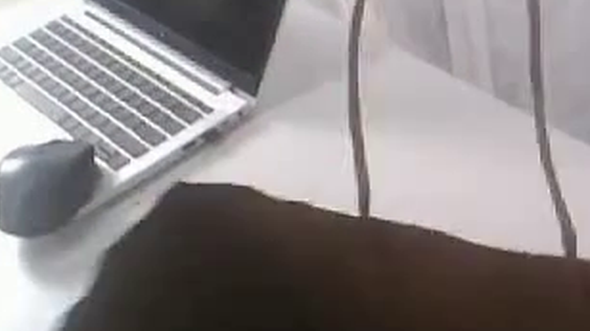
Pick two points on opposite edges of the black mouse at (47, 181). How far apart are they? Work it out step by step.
True span ~ 7.2 cm
Edge pixels: (47, 142), (47, 232)
Span in pixels = 232 - 142 = 90 px
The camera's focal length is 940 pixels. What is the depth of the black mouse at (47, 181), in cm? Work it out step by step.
Depth = focal length * true span / span in pixels = 940 * 7.2 / 90 = 75.2 cm
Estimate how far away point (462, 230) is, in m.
0.676
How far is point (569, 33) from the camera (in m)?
0.796
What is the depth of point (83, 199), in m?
0.752
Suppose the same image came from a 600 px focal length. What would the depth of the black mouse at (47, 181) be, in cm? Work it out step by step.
Depth = focal length * true span / span in pixels = 600 * 7.2 / 90 = 48.0 cm
